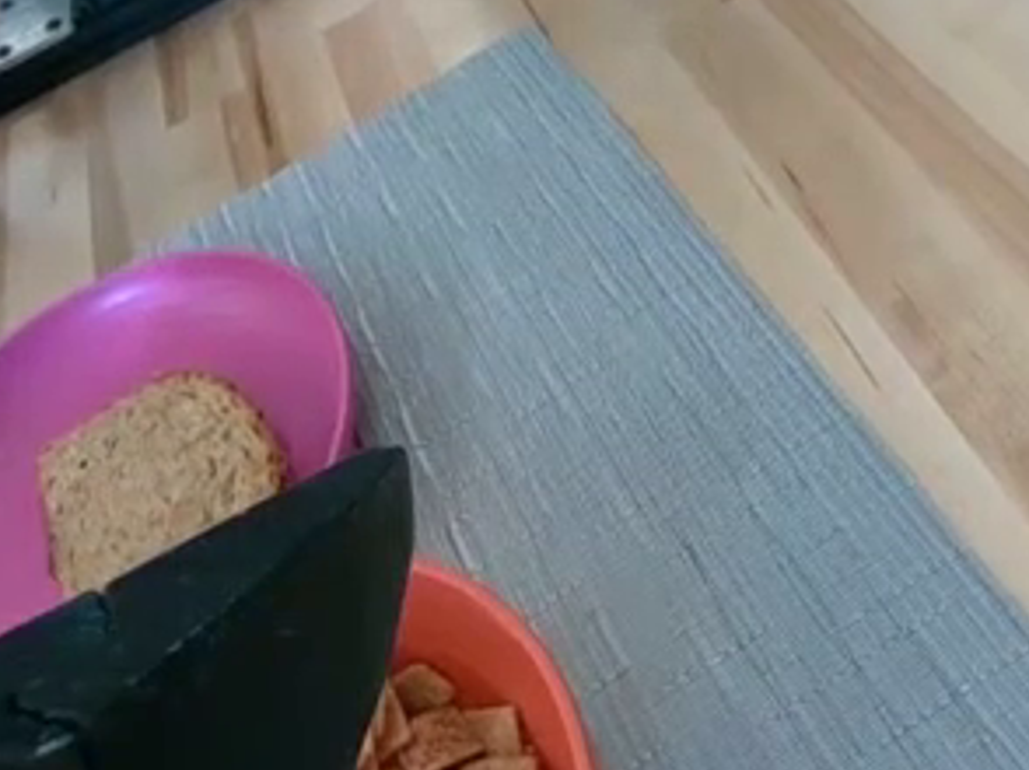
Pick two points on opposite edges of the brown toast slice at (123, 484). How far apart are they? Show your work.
Physical size ≈ 7.9 cm
Opposite edges: (50, 523), (257, 414)
Apparent size = √((257 - 50)² + (523 - 414)²) = 234 px
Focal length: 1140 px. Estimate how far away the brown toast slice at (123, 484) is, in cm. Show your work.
Depth = focal length · physical size / apparent size = 1140 · 7.9 / 234 = 38.5 cm
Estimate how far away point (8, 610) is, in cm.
38.2
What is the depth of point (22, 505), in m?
0.410
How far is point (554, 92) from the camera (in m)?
0.476
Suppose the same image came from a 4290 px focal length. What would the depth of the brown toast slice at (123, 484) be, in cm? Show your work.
Depth = focal length · physical size / apparent size = 4290 · 7.9 / 234 = 144.8 cm
